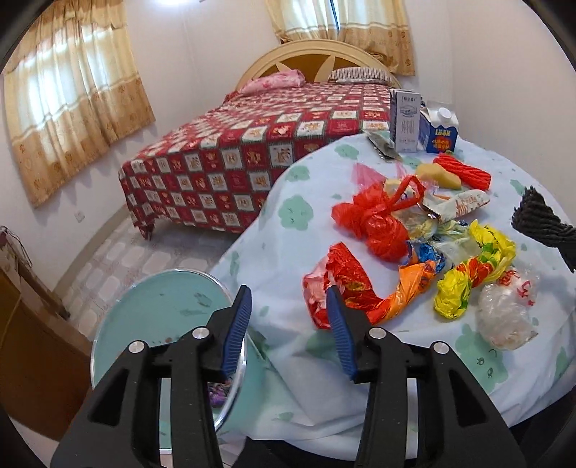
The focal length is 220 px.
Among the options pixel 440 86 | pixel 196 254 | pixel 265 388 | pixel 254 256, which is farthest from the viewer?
pixel 440 86

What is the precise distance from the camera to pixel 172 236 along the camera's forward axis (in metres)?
1.337

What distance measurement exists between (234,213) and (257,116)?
42.6cm

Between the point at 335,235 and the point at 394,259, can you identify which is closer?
the point at 394,259

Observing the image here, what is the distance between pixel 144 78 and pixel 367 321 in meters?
2.724

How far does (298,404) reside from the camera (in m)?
0.147

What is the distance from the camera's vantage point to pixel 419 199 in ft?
0.631

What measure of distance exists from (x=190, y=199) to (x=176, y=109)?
76.52 inches

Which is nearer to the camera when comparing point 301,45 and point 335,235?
point 335,235

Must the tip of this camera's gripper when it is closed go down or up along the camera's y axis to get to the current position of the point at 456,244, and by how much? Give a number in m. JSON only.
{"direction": "up", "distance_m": 0.027}

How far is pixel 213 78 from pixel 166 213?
224.9 centimetres

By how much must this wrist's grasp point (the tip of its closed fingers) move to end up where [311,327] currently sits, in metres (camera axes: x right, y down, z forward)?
(0.018, 0.034, 0.029)

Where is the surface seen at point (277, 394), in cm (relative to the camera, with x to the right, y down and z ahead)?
(-0.9, 13.9, 16.2)

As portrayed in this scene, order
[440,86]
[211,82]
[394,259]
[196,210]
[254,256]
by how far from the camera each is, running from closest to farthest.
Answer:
[394,259] → [254,256] → [196,210] → [440,86] → [211,82]

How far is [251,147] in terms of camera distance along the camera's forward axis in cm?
68.6

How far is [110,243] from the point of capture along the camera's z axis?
1471 millimetres

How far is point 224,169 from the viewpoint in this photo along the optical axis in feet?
2.573

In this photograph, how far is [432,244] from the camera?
18.1 centimetres

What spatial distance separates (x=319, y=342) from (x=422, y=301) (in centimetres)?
9.5

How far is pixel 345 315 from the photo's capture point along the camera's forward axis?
3.51 inches

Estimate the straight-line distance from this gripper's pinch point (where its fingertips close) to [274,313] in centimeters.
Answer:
6.5

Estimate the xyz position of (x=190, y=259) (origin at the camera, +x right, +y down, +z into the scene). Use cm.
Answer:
(-54.1, 12.4, 115.0)

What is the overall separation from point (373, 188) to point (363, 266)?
0.083 metres

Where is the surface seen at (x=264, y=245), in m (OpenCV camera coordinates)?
(-0.030, 0.011, 0.272)

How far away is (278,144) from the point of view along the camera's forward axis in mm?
652

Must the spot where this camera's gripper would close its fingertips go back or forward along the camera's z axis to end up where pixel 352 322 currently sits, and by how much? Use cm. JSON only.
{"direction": "back", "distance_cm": 4.7}

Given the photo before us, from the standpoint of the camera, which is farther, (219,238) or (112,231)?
(112,231)
